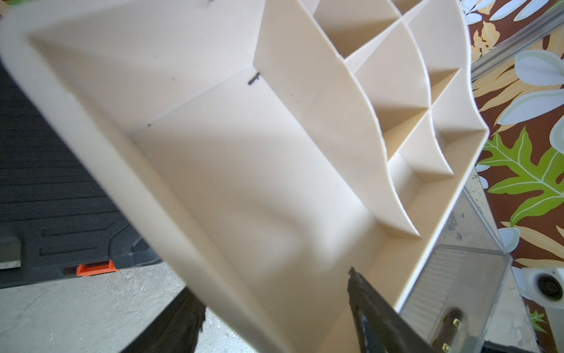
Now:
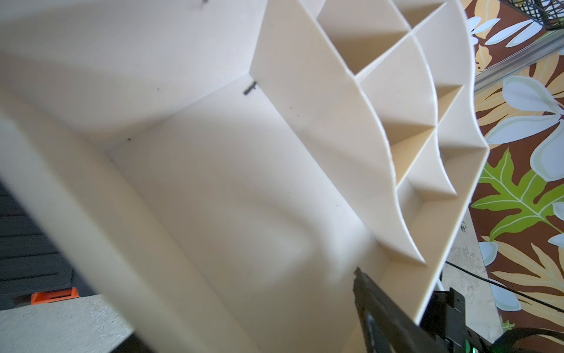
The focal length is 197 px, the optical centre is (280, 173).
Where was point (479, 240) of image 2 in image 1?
[499, 226]
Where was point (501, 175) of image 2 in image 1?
[519, 156]
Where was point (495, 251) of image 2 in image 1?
[517, 237]
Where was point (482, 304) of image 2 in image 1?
[504, 292]
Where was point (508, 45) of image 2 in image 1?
[515, 19]
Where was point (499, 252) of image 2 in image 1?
[521, 238]
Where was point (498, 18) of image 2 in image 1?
out of view
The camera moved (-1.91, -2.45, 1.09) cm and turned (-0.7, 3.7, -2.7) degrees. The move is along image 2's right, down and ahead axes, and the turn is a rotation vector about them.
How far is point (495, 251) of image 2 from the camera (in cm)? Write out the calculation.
In image 1: (517, 237)
Lens distortion: small
Without the rotation = (517, 237) rotated by (0.7, -3.7, 2.7) degrees = (484, 240)
Disparity in x = 484 − 495 = -11 px
Pixels from centre = 484 − 280 = 204 px
Depth = (focal length × move right − pixels from centre × move ahead) / disparity = (197 × (-1.91) − 204 × 1.09) / (-11) = (-376.27 − 222.36) / (-11) = -598.63 / (-11) = 54.4 cm
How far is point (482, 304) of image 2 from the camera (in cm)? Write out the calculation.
In image 1: (504, 292)
Lens distortion: small, but non-square pixels can throw off triangulation
Estimated depth ≈ 47.7 cm
